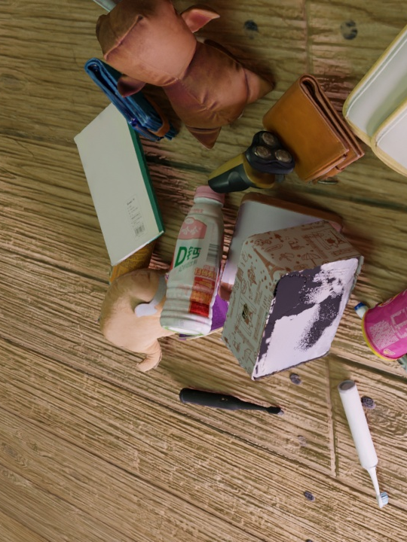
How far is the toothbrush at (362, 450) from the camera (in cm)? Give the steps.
Edge pixels: (345, 380), (383, 507)
Physical size parallel to the image plane ≈ 19.4 cm
Size in pixels = √((383 − 345)² + (507 − 380)²) = 133 px
Focal length ≈ 690 px
Depth = focal length × physical size / size in pixels = 690 × 19.4 / 133 = 100.6 cm
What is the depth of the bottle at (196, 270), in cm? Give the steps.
Edge pixels: (209, 186), (183, 335)
Physical size parallel to the image plane ≈ 20.0 cm
Size in pixels = √((209 − 183)² + (335 − 186)²) = 151 px
Depth = focal length × physical size / size in pixels = 690 × 20.0 / 151 = 91.4 cm
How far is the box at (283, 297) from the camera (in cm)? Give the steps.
Edge pixels: (256, 193), (256, 379)
Physical size parallel to the image plane ≈ 23.6 cm
Size in pixels = 379 − 193 = 186 px
Depth = focal length × physical size / size in pixels = 690 × 23.6 / 186 = 87.5 cm
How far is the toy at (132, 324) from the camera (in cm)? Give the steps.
Edge pixels: (140, 269), (141, 371)
Physical size parallel to the image plane ≈ 16.3 cm
Size in pixels = √((141 − 140)² + (371 − 269)²) = 102 px
Depth = focal length × physical size / size in pixels = 690 × 16.3 / 102 = 110.3 cm
